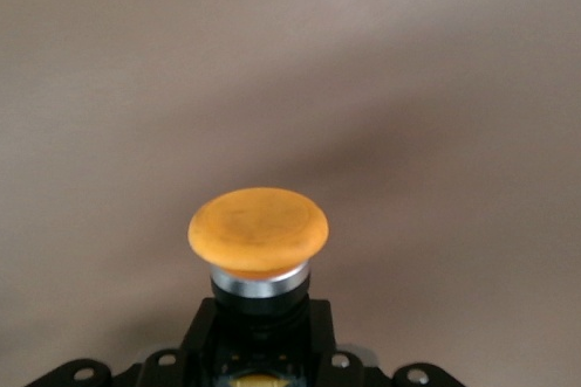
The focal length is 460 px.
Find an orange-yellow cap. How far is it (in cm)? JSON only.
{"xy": [260, 232], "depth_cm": 13.0}
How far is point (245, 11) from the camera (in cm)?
41.5
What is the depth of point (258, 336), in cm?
13.5
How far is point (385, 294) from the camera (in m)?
0.487
